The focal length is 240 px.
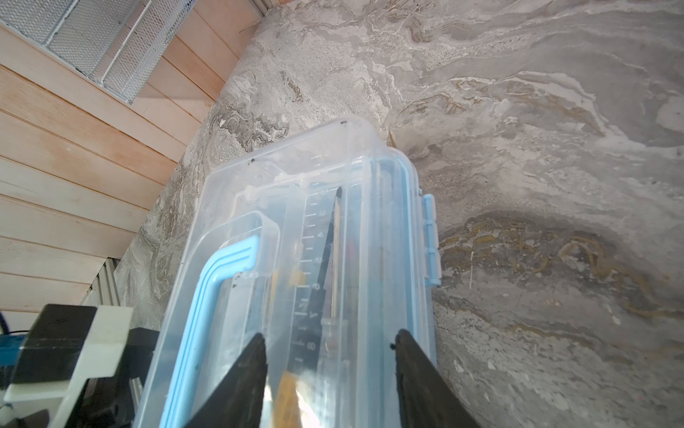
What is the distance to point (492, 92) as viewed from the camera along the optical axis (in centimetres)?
21.7

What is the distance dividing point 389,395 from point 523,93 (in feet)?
0.790

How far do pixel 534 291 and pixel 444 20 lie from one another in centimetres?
28.5

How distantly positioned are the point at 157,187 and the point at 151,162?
0.205ft

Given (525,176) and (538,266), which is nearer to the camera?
(538,266)

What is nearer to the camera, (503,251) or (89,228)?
(503,251)

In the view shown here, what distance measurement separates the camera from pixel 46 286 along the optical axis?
1.791 feet

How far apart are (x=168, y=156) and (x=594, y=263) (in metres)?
0.768

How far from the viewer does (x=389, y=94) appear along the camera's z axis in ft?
0.932

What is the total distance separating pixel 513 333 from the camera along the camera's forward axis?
15.3 centimetres

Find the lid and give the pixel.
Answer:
(325, 259)

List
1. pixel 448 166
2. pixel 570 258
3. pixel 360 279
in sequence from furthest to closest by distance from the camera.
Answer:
1. pixel 448 166
2. pixel 570 258
3. pixel 360 279

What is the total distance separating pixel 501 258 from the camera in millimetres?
171

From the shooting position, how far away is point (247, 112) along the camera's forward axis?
0.466 m

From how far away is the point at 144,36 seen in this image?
0.435 metres

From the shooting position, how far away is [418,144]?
238 millimetres

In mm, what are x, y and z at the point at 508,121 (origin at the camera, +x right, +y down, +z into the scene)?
(155, -70, 201)

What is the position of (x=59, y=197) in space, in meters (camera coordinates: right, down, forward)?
(-0.573, -0.025, 0.513)
